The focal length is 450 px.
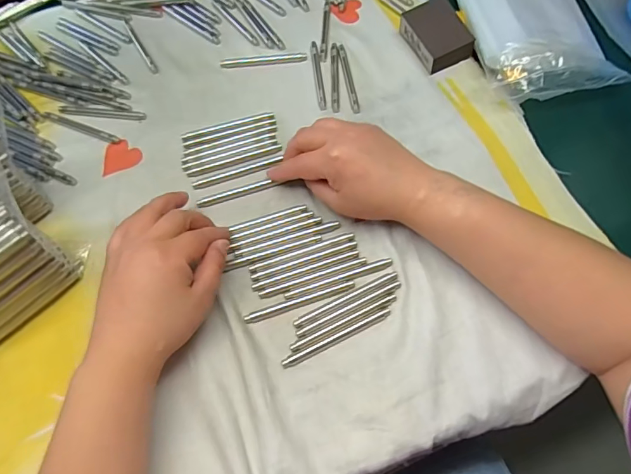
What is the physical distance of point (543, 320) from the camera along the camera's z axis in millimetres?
326

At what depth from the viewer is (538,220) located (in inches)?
12.99

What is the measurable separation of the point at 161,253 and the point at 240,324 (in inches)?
3.49

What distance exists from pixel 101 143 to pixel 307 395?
0.322 meters

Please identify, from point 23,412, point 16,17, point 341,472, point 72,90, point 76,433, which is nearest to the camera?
point 76,433

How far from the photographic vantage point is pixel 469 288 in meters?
0.367

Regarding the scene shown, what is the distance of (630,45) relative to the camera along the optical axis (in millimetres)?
480

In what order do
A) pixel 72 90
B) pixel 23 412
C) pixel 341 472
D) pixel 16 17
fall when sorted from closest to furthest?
pixel 341 472, pixel 23 412, pixel 72 90, pixel 16 17

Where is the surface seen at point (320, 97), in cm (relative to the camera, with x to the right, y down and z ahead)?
(0.5, -14.6, 46.6)

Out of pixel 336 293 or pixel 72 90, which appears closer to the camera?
pixel 336 293

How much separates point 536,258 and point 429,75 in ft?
0.810

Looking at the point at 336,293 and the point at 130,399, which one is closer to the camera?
the point at 130,399

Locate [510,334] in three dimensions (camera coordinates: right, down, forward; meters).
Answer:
(0.154, 0.077, 0.350)

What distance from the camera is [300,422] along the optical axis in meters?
0.325

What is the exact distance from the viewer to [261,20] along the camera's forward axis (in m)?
0.521

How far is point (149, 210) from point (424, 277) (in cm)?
22.9

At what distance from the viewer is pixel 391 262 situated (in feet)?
1.240

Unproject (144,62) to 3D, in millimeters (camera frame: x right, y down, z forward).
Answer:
(-192, -195, 499)

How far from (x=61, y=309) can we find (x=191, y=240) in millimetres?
143

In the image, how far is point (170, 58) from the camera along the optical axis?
1.642ft

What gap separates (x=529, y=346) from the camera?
1.131 feet

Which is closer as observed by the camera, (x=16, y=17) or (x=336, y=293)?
(x=336, y=293)

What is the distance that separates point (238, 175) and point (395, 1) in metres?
0.295
